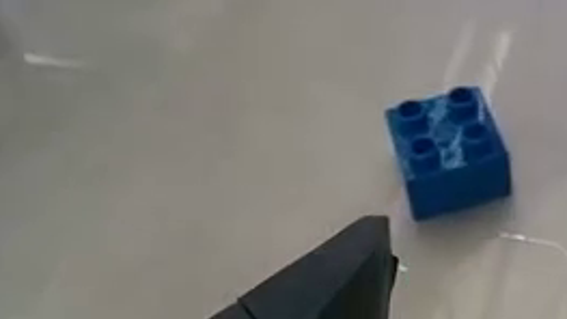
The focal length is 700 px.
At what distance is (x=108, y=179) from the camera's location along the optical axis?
261mm

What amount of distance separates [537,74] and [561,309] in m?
0.10

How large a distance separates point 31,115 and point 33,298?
90mm

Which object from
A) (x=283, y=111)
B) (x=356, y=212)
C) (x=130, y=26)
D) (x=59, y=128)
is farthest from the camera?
(x=130, y=26)

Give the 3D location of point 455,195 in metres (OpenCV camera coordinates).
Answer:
(0.051, 0.011, 0.202)

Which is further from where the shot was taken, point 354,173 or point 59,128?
point 59,128

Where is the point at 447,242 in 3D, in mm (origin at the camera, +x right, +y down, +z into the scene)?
(48, 25, 202)

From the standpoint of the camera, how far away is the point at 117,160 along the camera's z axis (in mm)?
266

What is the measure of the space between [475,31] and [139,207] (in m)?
0.14

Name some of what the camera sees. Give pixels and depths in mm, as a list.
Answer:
- blue block (449,154): 199 mm

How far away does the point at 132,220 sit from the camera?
0.800 feet

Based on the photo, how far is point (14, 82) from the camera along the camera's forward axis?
1.041ft

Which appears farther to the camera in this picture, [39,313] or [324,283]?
[39,313]

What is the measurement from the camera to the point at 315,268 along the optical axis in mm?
88

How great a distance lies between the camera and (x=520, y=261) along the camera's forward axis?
0.623ft

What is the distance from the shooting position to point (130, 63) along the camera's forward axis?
1.003 ft

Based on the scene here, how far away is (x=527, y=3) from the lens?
265mm

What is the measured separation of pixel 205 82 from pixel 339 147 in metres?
0.07
